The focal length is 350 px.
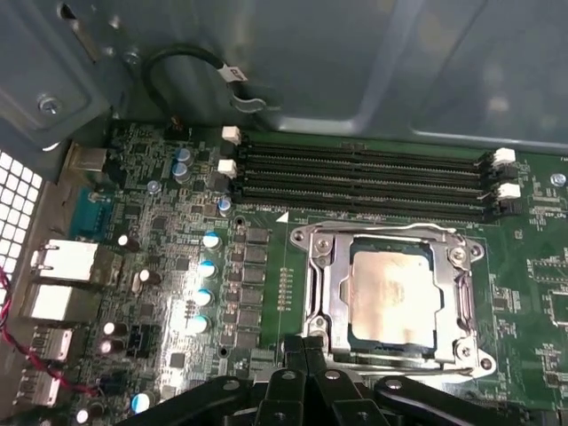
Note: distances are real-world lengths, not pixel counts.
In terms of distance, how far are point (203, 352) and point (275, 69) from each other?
139 millimetres

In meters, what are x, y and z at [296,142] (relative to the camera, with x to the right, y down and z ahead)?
(0.009, -0.043, 0.204)

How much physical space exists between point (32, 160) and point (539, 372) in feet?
0.824

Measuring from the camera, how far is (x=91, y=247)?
0.506 feet

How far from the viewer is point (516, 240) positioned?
18.8cm

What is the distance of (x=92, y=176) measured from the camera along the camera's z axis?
177 mm

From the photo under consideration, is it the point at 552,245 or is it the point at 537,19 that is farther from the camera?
the point at 552,245

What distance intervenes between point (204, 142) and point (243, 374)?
4.98 inches

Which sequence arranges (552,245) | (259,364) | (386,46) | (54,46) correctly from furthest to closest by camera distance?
(552,245) > (259,364) > (386,46) > (54,46)

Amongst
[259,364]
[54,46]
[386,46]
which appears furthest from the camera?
[259,364]

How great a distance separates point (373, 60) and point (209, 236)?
112 mm

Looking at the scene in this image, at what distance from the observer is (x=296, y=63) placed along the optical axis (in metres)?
0.161

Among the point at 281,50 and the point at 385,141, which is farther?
the point at 385,141

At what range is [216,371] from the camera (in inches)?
6.53

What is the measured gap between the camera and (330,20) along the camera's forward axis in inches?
5.43

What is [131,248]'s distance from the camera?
179mm

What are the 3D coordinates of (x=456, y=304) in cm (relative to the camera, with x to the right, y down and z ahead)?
(8.5, 4.3, 17.1)

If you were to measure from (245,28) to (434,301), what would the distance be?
0.151m

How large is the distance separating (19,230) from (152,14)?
10.3cm

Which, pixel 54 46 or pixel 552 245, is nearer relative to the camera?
pixel 54 46

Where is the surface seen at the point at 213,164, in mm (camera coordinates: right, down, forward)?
(-39, -30, 200)

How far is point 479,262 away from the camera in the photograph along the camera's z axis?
7.26 inches

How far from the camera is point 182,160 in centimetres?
19.2
